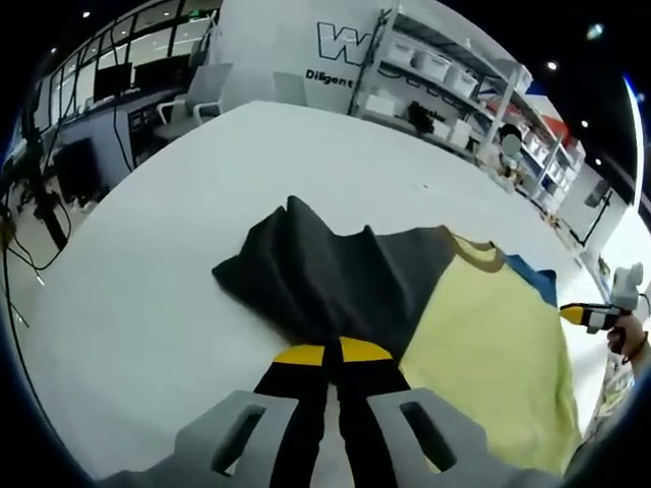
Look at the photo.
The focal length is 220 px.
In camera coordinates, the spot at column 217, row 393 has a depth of 0.084 m.
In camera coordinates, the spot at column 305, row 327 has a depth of 0.113 m.
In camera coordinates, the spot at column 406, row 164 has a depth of 0.448 m.
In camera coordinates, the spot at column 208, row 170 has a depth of 0.240 m.
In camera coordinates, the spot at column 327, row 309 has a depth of 0.117 m.
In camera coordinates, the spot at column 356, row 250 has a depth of 0.175 m.
